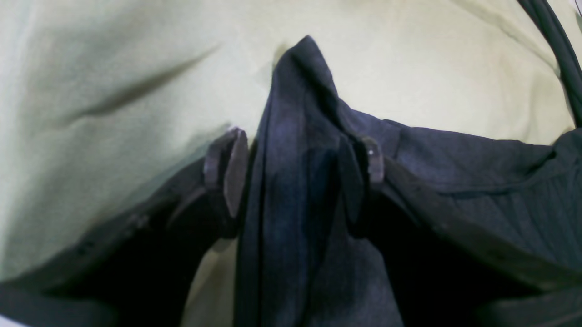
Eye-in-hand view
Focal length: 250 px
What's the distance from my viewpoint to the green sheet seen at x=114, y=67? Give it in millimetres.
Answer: 108 mm
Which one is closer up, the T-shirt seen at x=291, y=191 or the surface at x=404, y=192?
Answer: the surface at x=404, y=192
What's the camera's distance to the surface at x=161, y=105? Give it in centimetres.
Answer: 11 cm
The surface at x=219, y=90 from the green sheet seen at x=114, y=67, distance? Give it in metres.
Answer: 0.04 m
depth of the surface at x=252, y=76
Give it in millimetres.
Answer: 131 mm
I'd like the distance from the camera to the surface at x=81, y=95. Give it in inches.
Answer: 4 in
